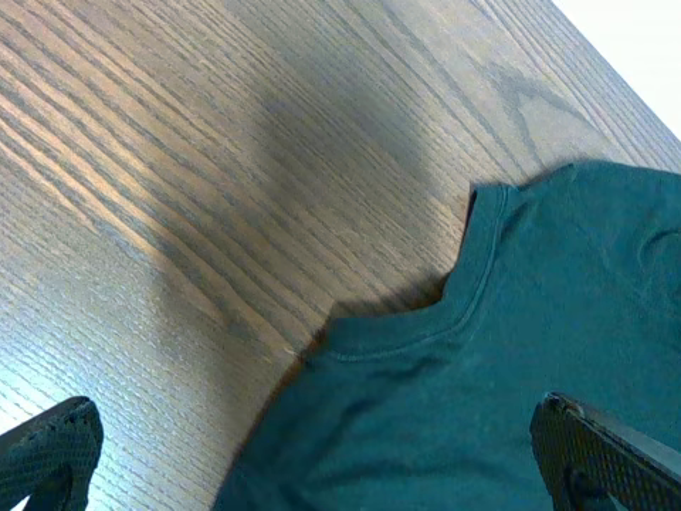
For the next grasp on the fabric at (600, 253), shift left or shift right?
Right.
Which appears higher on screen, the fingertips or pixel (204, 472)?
The fingertips.
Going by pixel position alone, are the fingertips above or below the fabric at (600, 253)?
Below.
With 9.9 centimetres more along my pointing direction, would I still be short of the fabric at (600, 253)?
Yep.
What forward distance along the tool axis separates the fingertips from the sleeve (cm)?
Approx. 27 centimetres.
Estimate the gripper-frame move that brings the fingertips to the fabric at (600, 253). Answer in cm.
Right 21 centimetres, then down 8 centimetres, then forward 24 centimetres.
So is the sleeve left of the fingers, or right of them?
Right.
